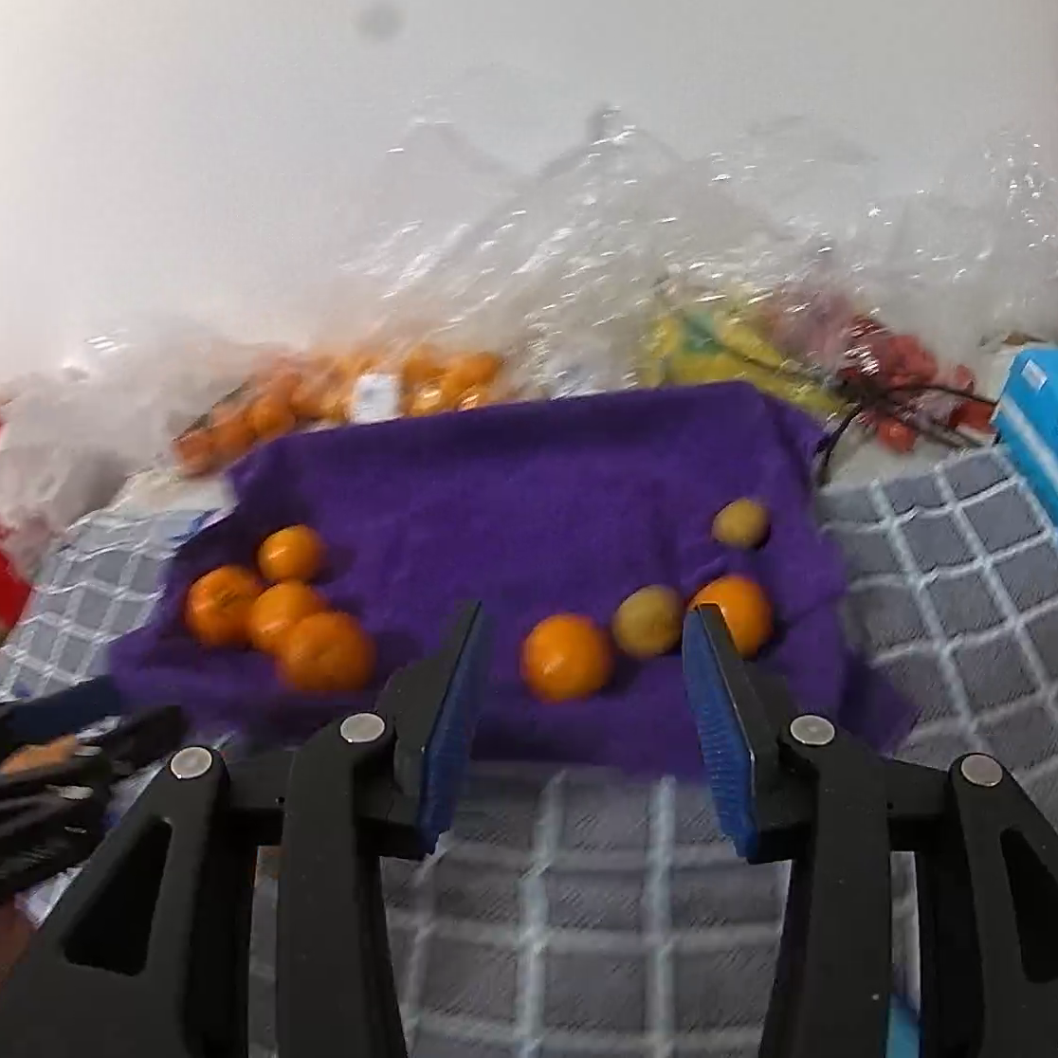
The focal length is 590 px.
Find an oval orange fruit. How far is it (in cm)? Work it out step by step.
Location: (567, 657)
Opposite edges: (520, 664), (611, 648)
Apparent size = √((611 − 520)² + (664 − 648)²) = 92 px
Actual size ≈ 3.7 cm
Distance from the camera = focal length × actual size / apparent size = 590 × 3.7 / 92 = 23.7 cm
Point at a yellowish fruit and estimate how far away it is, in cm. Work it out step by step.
Location: (647, 623)
Opposite edges: (647, 586), (647, 658)
Apparent size = 658 − 586 = 72 px
Actual size ≈ 3.0 cm
Distance from the camera = focal length × actual size / apparent size = 590 × 3.0 / 72 = 24.6 cm
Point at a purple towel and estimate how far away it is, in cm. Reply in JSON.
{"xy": [530, 512], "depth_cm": 32.7}
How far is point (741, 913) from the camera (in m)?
0.142
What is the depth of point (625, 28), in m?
0.333
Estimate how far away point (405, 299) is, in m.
0.412
